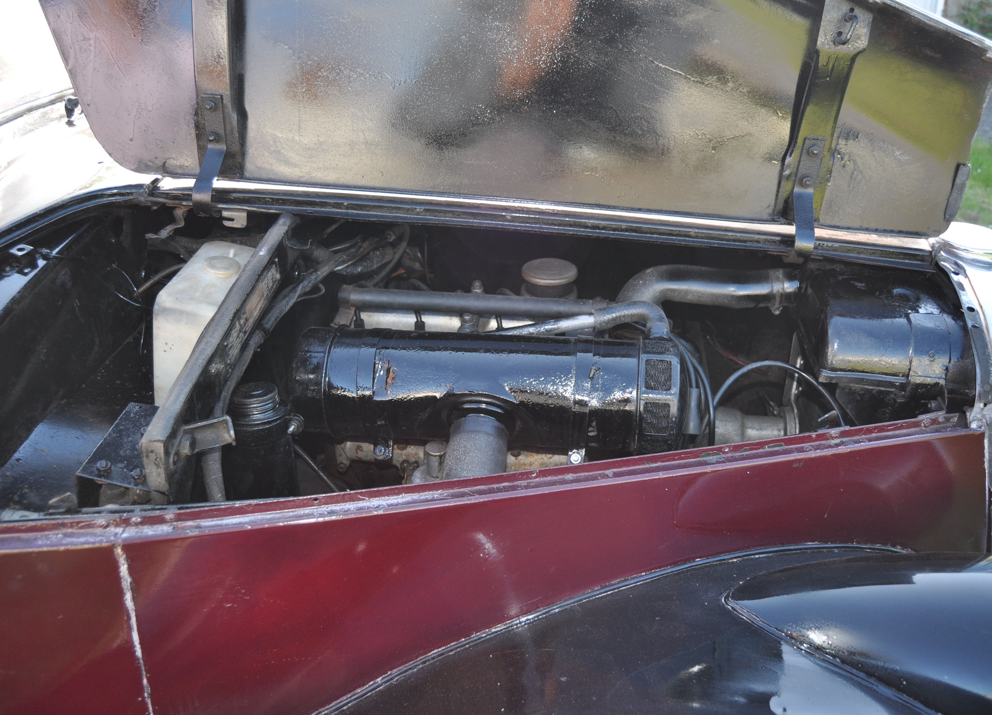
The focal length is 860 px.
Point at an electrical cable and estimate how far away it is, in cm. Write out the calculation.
Pixel: (783, 367)
Endpoints: (731, 375), (839, 405)
Span in the image = sqrt((839 - 731)^2 + (405 - 375)^2) = 112 px
Physical span: about 14.3 cm
Distance = focal length * physical span / span in the image = 860 * 14.3 / 112 = 109.8 cm
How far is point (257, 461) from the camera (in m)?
0.964
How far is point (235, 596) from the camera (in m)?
0.809
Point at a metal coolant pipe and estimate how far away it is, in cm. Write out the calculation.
Pixel: (464, 303)
Endpoints: (337, 298), (603, 307)
Span in the image = sqrt((603 - 337)^2 + (307 - 298)^2) = 266 px
Physical span: about 37.6 cm
Distance = focal length * physical span / span in the image = 860 * 37.6 / 266 = 121.6 cm
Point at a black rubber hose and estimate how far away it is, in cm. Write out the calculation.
Pixel: (248, 352)
Endpoints: (206, 495), (377, 239)
Span in the image = sqrt((377 - 206)^2 + (495 - 239)^2) = 308 px
Physical span: about 37.6 cm
Distance = focal length * physical span / span in the image = 860 * 37.6 / 308 = 105.0 cm
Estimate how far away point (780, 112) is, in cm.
108.5
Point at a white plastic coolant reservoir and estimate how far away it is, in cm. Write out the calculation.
Pixel: (191, 306)
Endpoints: (156, 404), (225, 243)
Span in the image = sqrt((225 - 156)^2 + (404 - 243)^2) = 175 px
Physical span: about 21.9 cm
Distance = focal length * physical span / span in the image = 860 * 21.9 / 175 = 107.6 cm
